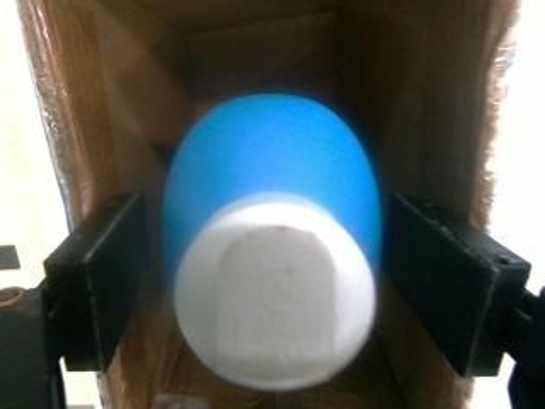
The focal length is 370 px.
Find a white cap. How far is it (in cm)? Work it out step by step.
Pixel: (276, 293)
Opposite edges: (205, 227), (342, 365)
Size in the image = √((342 - 205)² + (365 - 227)²) = 194 px
Physical size ≈ 3.0 cm
Distance from the camera = focal length · physical size / size in the image = 370 · 3.0 / 194 = 5.7 cm
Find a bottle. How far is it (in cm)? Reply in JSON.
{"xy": [271, 212], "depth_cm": 5.4}
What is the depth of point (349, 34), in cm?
18.4
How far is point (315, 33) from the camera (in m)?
0.22
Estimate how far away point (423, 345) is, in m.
0.10
